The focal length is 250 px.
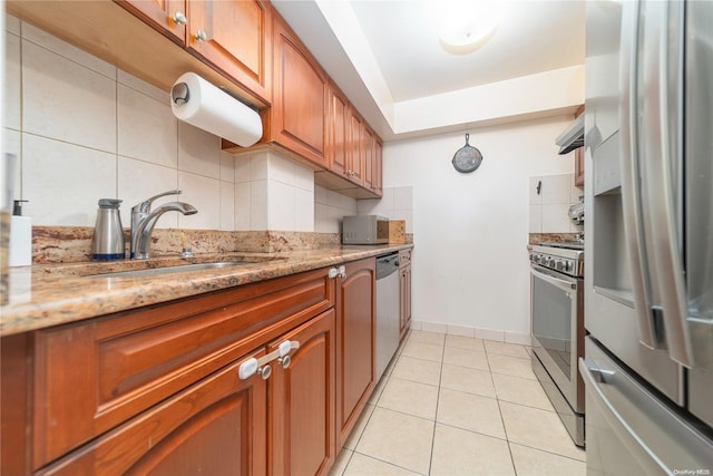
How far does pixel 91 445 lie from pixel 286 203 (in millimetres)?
1182

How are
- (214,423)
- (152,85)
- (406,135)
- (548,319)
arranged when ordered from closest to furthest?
(214,423)
(152,85)
(548,319)
(406,135)

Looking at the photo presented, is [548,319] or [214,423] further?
[548,319]

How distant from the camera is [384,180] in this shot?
2.79 meters

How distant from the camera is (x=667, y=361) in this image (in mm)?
422

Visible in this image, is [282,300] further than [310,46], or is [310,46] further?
[310,46]

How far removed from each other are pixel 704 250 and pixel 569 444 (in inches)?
52.6

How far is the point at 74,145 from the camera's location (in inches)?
31.6

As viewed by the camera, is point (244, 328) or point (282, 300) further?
point (282, 300)

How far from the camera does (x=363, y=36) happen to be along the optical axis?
1695mm

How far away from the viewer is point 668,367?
42 cm

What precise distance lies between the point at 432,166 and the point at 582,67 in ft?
4.25

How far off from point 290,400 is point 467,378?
1457 mm

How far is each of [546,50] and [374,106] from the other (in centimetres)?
127

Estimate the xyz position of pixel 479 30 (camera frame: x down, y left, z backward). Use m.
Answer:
(-1.15, -0.68, -1.41)

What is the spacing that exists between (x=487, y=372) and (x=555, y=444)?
24.3 inches

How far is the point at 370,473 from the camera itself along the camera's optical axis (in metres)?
1.04

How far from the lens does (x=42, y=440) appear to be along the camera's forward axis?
302 mm

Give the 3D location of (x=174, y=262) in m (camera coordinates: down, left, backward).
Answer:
(0.09, 0.69, -0.96)

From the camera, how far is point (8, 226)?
31 cm

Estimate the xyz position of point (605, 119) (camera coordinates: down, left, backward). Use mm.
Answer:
(-281, -593, -604)

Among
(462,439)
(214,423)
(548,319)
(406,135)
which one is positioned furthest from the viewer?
(406,135)

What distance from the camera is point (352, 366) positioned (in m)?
1.15
